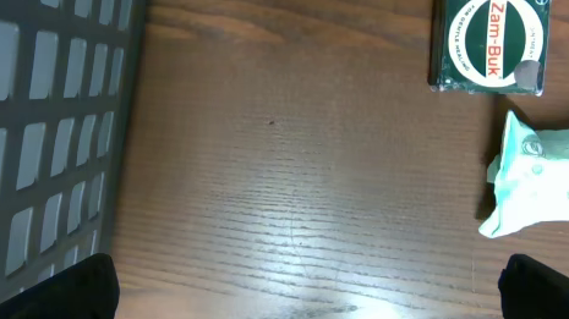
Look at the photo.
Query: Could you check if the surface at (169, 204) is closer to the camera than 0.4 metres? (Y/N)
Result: Y
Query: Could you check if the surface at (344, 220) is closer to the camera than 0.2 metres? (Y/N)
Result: N
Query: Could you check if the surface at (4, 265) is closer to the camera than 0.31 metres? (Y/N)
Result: Y
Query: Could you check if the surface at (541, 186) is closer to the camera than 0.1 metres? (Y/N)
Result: N
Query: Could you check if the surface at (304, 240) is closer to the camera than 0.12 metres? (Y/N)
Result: N
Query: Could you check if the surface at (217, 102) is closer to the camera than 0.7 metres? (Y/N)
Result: Y
